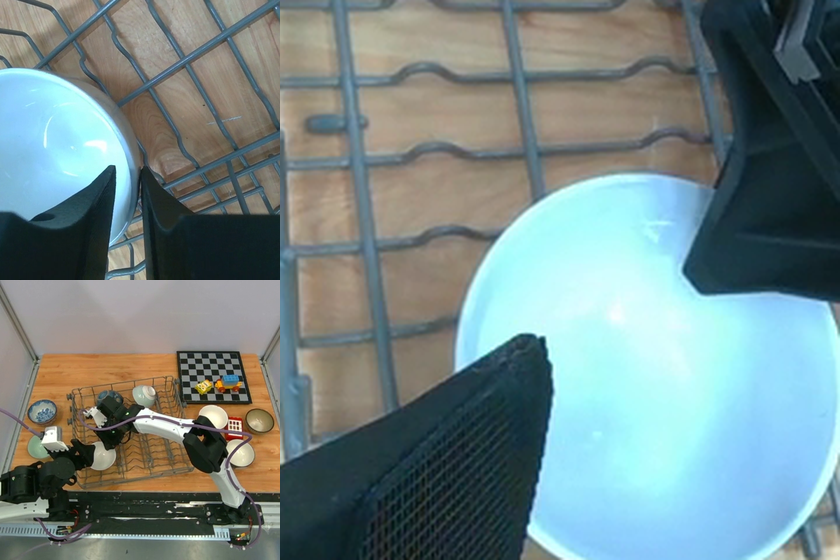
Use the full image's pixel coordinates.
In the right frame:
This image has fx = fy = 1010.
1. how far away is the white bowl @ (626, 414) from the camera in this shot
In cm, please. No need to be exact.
The white bowl @ (626, 414) sits about 33 cm away.
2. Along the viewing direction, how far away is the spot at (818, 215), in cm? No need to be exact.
That's 26 cm.
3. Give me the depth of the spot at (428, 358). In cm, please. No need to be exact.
The spot at (428, 358) sits about 34 cm away.
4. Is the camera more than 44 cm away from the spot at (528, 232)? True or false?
false
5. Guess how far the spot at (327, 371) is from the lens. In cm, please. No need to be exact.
Around 33 cm.
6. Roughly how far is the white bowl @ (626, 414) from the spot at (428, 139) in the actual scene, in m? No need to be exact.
roughly 0.12 m
